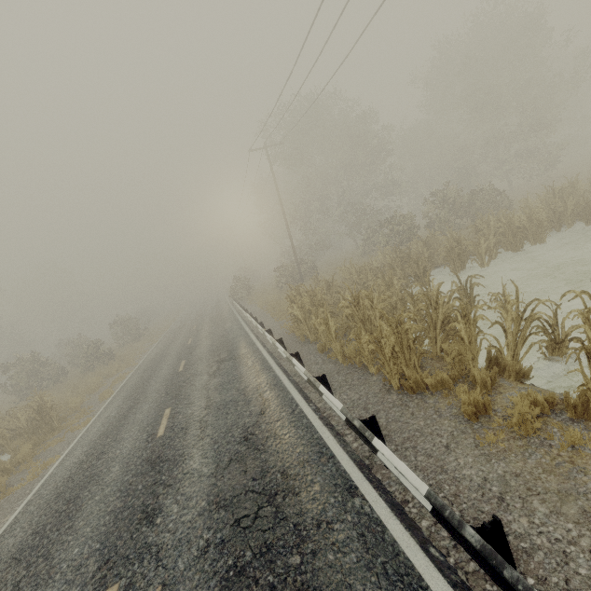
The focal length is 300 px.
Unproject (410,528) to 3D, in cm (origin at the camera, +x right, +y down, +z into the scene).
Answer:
(135, 273, 351)

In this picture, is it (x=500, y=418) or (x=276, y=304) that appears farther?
(x=276, y=304)

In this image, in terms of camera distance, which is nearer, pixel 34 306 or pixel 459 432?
pixel 459 432

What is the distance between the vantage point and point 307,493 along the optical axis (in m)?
4.43

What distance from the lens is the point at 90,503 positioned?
6.21m

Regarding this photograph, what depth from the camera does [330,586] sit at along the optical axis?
3151 millimetres

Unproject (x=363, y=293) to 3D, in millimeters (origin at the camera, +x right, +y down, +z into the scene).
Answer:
(1848, -57, 8187)

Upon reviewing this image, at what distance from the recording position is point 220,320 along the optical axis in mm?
24147

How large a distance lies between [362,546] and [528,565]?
161cm

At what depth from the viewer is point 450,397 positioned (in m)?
5.55

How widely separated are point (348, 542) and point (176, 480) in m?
3.80

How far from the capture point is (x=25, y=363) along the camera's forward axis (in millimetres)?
23601

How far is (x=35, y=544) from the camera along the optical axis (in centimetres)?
566

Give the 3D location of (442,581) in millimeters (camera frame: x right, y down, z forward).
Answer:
(1422, 2773, 2896)

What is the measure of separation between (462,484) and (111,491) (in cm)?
680

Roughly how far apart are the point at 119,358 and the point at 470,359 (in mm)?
25357

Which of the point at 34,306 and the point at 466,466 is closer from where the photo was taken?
the point at 466,466

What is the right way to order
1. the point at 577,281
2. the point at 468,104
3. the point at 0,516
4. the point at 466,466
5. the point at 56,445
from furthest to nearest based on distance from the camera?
the point at 468,104
the point at 56,445
the point at 577,281
the point at 0,516
the point at 466,466

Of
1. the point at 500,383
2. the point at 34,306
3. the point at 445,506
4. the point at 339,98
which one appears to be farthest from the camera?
the point at 34,306

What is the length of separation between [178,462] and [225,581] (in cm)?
329

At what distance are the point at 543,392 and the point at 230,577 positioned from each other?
5401 millimetres

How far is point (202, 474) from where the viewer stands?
5701 mm

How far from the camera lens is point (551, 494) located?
3.40 meters
